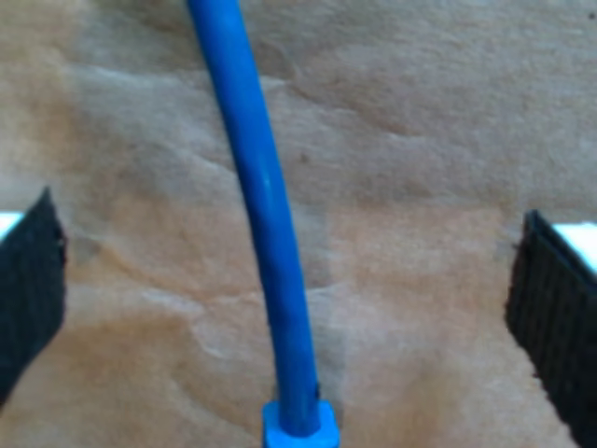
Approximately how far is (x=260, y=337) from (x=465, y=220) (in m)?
0.043

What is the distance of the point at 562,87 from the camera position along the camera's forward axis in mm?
90

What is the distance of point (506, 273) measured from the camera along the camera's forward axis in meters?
0.100

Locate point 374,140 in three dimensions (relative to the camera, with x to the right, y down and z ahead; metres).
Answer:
(0.012, -0.014, 0.095)

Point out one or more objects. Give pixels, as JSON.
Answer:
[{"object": "cable", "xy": [262, 176]}]

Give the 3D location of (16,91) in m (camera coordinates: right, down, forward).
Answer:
(-0.048, -0.022, 0.096)

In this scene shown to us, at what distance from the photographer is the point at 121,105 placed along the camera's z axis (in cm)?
9.5

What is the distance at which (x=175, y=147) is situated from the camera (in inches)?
3.80

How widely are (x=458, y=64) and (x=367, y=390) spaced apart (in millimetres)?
60

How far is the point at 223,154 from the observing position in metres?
0.097

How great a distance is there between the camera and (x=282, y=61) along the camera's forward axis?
0.092 metres

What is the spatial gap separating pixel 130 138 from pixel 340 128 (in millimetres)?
36

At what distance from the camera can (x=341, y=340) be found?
10.5 cm

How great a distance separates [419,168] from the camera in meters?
0.095

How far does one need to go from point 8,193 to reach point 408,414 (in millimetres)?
83
